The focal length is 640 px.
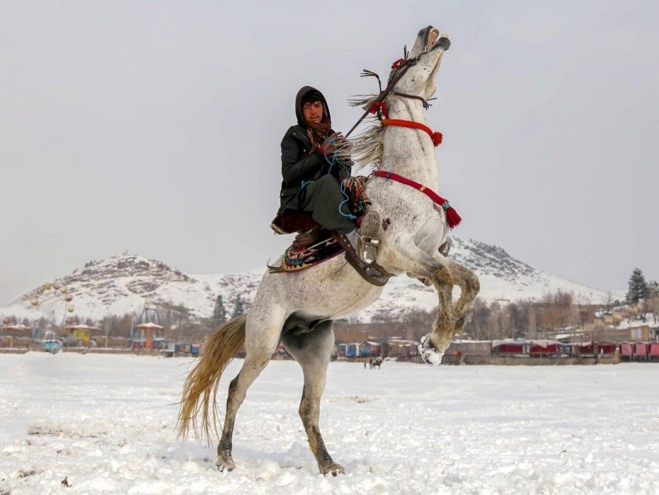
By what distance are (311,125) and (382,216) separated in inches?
51.3

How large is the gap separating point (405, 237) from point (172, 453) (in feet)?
12.5

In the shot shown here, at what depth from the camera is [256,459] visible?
6.60 m

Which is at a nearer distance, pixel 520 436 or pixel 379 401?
pixel 520 436

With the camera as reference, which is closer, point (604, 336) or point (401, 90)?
point (401, 90)

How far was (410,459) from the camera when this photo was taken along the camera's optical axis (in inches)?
287

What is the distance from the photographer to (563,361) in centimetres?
4905

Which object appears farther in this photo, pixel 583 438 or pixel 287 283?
pixel 583 438

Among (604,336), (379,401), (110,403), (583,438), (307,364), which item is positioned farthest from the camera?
(604,336)

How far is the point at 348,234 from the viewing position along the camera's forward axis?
547cm

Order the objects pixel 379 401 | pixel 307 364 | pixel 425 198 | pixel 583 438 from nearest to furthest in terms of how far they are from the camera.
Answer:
pixel 425 198 < pixel 307 364 < pixel 583 438 < pixel 379 401

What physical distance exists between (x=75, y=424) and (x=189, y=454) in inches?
150

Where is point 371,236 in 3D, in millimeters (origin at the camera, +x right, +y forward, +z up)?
(338, 5097, 89)

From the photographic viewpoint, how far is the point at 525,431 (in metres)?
10.6

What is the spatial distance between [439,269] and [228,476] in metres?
2.74

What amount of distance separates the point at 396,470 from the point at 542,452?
3012 mm

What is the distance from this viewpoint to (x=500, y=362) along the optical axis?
52.1 metres

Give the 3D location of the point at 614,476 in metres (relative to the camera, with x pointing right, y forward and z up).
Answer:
(2.54, 5.66, -2.04)

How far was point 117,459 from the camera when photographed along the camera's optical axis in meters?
6.14

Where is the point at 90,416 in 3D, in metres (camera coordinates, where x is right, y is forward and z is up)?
(-4.18, 11.23, -2.95)

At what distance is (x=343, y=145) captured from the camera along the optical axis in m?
5.81

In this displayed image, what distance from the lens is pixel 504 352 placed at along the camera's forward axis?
6334cm

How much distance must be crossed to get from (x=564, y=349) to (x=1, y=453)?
6074 cm
